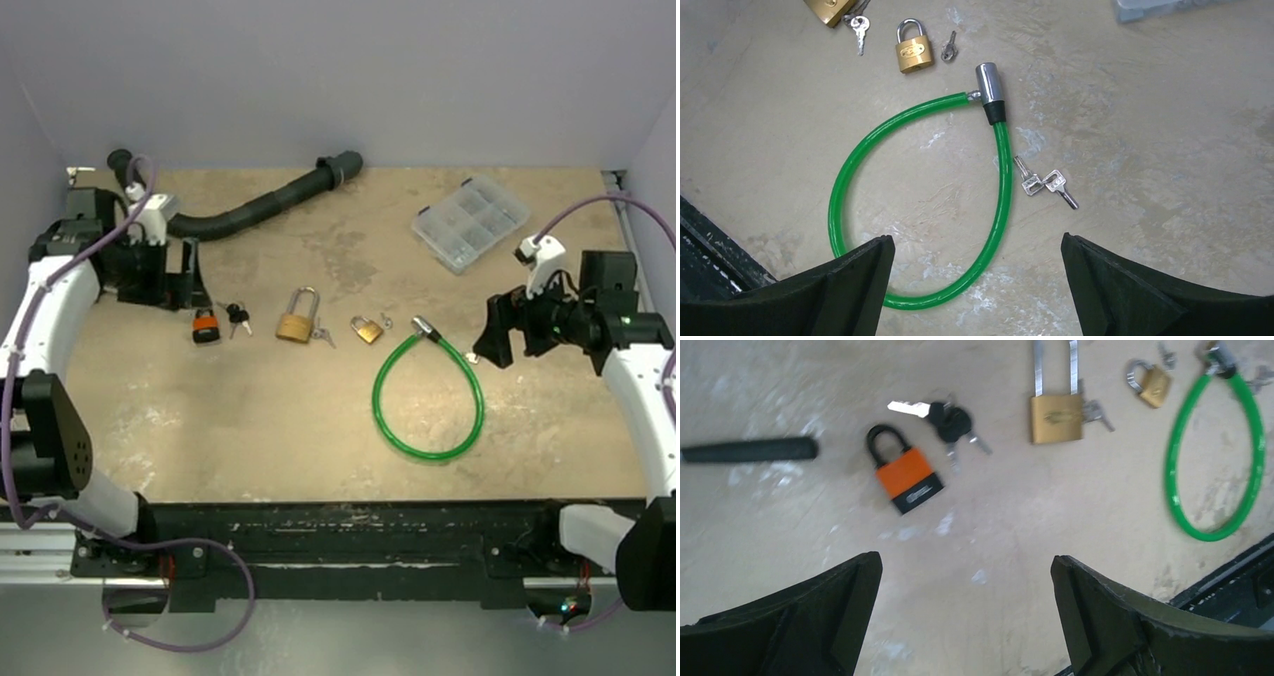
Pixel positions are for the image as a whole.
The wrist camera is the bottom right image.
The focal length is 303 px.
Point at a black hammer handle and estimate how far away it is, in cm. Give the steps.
Location: (749, 451)
Endpoints: (748, 440), (750, 462)
Size in the image = √((750 − 748)² + (462 − 440)²) = 22 px
True size ≈ 1.6 cm
Depth = focal length × true size ÷ size in the image = 303 × 1.6 ÷ 22 = 22.0 cm
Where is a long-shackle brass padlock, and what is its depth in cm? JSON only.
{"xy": [1057, 411], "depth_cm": 29.2}
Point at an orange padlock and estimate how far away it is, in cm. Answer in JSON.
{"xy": [907, 479], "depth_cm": 24.9}
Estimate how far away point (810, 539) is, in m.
0.254
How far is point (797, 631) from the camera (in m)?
0.080
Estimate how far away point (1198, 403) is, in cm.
37.6
